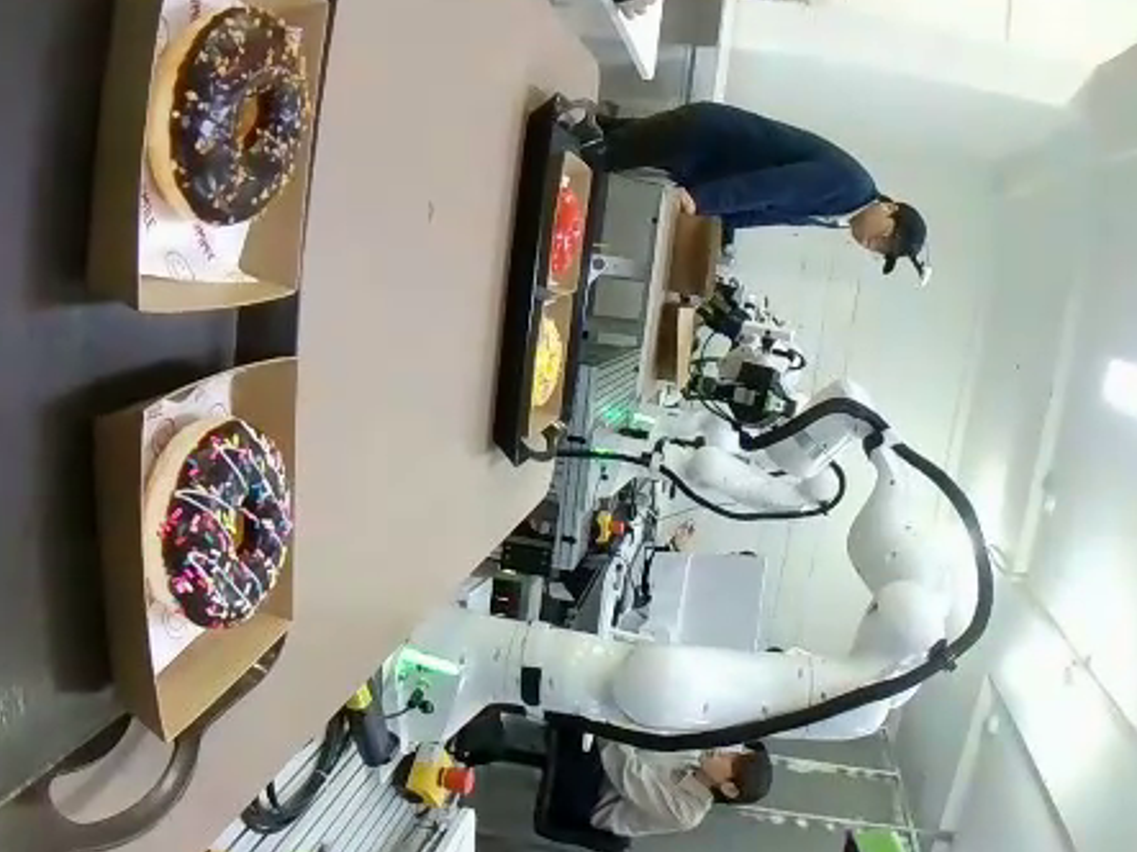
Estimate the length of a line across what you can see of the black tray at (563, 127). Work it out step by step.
True size ≈ 38.8 cm
Edge pixels: (532, 457), (571, 102)
Size in pixels = sqrt((571 - 532)^2 + (457 - 102)^2) = 357 px
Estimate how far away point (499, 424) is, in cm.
92.7
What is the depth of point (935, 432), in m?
4.986
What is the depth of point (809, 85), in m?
3.896
